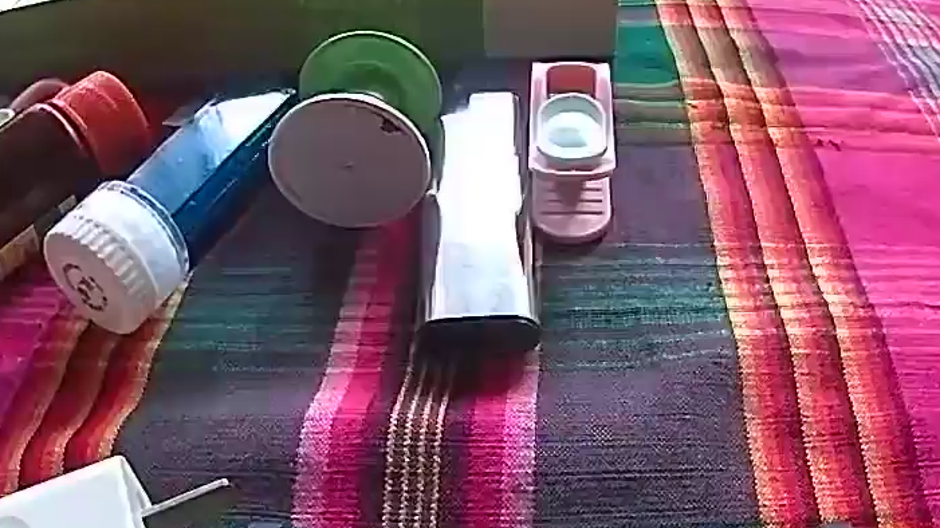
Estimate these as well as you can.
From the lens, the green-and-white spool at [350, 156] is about 0.16m away.
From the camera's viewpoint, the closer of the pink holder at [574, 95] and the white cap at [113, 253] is the white cap.
